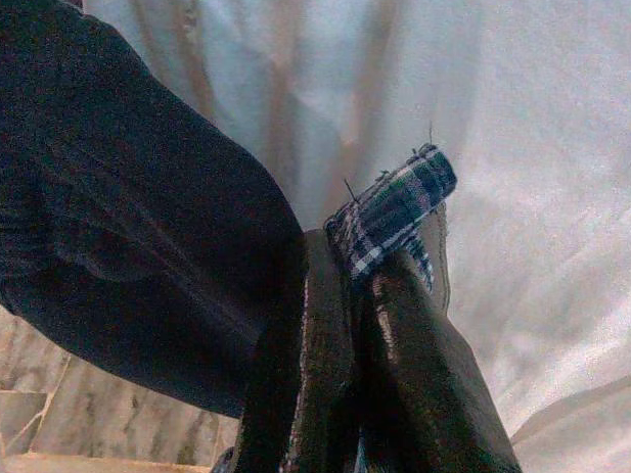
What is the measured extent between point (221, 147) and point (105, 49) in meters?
0.032

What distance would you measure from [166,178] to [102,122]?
0.018 metres

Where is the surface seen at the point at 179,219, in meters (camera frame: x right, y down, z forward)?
(-0.031, -0.004, 0.094)

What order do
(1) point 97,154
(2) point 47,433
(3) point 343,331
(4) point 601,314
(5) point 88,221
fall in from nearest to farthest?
(3) point 343,331
(1) point 97,154
(5) point 88,221
(4) point 601,314
(2) point 47,433

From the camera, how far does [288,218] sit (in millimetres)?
97

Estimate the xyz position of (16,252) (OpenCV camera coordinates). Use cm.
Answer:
(-9.6, 0.5, 13.2)

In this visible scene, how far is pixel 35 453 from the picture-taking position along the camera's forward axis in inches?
26.74

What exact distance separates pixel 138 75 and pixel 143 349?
106 mm

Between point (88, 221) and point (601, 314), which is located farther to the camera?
point (601, 314)

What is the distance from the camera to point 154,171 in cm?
9.1

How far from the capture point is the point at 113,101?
0.290ft

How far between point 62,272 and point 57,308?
0.055 ft

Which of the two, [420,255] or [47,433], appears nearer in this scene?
[420,255]

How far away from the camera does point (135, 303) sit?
149mm

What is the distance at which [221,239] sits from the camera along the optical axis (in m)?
0.095

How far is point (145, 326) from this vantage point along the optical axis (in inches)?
6.00

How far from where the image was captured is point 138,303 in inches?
5.86

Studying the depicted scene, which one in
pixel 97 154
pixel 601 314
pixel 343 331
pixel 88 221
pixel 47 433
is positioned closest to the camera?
pixel 343 331

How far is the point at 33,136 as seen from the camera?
93 millimetres

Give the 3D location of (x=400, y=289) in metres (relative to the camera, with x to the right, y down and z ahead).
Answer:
(0.014, 0.009, 0.067)

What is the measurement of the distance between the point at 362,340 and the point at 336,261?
15mm

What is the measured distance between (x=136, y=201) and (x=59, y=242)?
5.6cm

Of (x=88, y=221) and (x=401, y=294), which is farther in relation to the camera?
(x=88, y=221)
